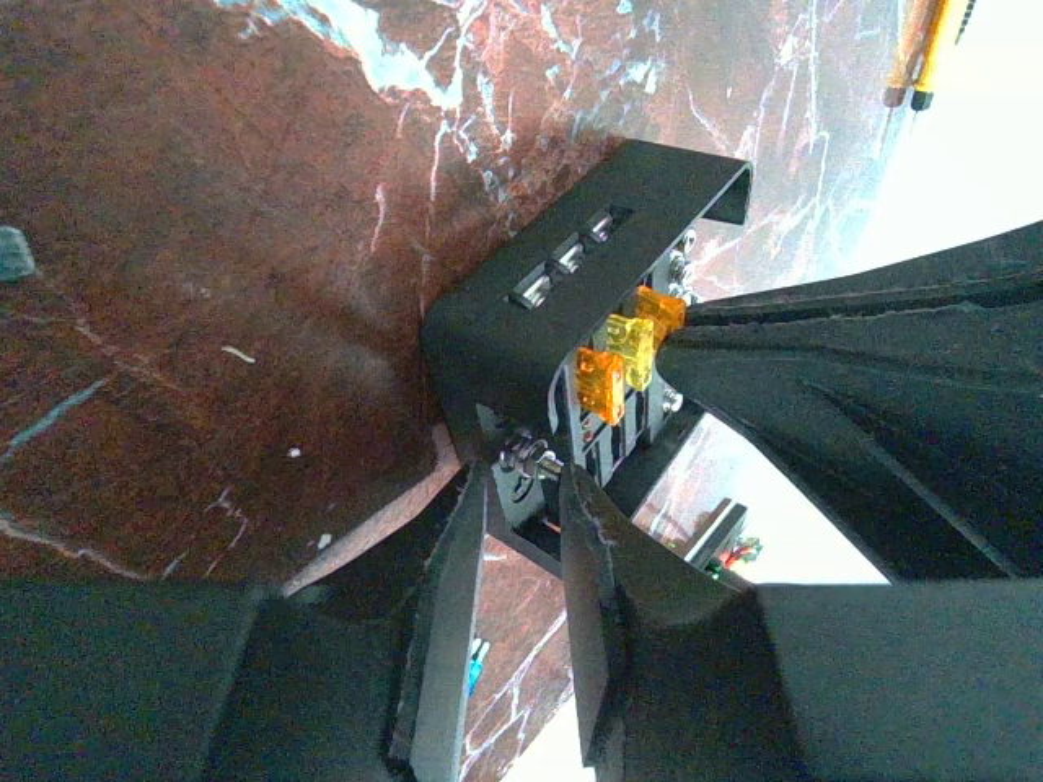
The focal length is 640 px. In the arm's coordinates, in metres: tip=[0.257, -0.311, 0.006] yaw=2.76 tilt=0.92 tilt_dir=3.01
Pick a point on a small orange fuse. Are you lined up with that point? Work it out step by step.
Small orange fuse: at (598, 370)
Going straight down, the gripper lands at: (496, 469)
Gap right in the image ~ 0.013 m
Gap up in the image ~ 0.029 m
Image right, in the arm's axes = (cos(yaw), sin(yaw)) = (cos(2.76), sin(2.76)) = (-0.928, 0.372)
Image up, in the arm's axes = (-sin(yaw), cos(yaw)) = (-0.372, -0.928)
Move = gap right * image right + gap up * image up = 0.013 * (-0.928, 0.372) + 0.029 * (-0.372, -0.928) = (-0.023, -0.022) m
Goal = tip + move = (0.257, -0.311) + (-0.023, -0.022) = (0.234, -0.333) m
Length of the move = sqrt((-0.023)**2 + (-0.022)**2) = 0.032 m
Lined up (within 0.02 m)? 0.032 >= 0.02, so no
